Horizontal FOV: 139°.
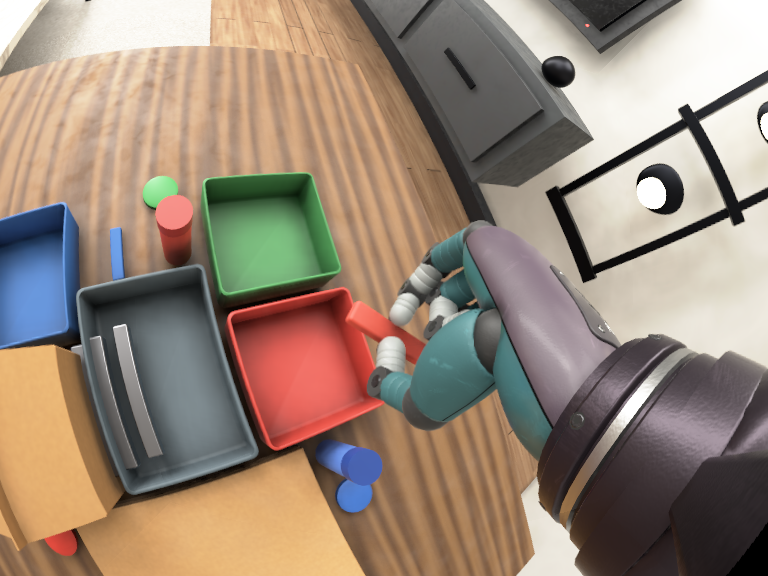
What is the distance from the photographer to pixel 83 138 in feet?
0.786

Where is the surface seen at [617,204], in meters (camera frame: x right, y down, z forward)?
(1.155, -0.413, 1.232)

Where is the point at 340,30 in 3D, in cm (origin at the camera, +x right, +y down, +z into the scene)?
(-35.1, -208.1, 195.1)

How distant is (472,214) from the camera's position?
1.876 meters

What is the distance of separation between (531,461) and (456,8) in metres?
2.391

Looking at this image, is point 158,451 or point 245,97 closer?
point 158,451

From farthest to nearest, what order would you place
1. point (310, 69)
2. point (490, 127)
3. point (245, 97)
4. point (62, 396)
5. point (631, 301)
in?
1. point (631, 301)
2. point (490, 127)
3. point (310, 69)
4. point (245, 97)
5. point (62, 396)

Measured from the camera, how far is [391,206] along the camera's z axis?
474 mm

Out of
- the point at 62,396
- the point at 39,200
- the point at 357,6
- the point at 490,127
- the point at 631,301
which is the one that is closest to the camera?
the point at 62,396

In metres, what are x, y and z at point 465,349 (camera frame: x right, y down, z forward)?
(0.026, 0.019, 0.096)

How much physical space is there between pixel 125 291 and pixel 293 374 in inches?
7.58

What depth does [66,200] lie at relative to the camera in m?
0.220

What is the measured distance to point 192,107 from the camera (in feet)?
1.108

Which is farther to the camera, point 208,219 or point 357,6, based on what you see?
point 357,6

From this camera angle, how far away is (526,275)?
95 mm

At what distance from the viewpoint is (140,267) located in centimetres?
26.1

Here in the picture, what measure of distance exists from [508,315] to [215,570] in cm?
34.0

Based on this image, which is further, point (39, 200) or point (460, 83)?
point (460, 83)

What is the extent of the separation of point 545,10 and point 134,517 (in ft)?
7.729

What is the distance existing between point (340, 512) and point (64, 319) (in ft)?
1.175

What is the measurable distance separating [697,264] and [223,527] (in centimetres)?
178.6

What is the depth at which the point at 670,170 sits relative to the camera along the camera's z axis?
838 mm

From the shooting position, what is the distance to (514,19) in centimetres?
131.9
